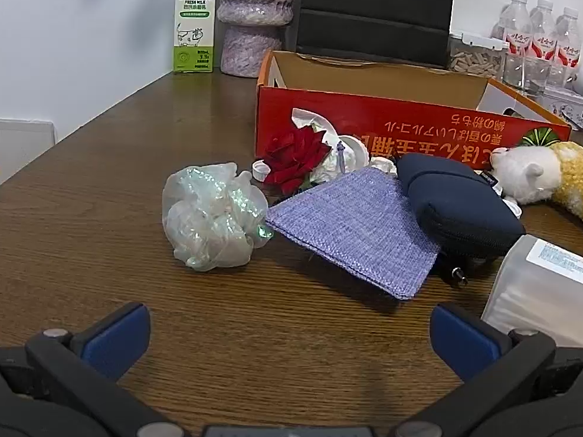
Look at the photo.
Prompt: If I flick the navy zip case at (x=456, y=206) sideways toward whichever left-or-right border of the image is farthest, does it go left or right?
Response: Left

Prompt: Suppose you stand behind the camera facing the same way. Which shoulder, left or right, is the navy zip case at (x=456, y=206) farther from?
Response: Left

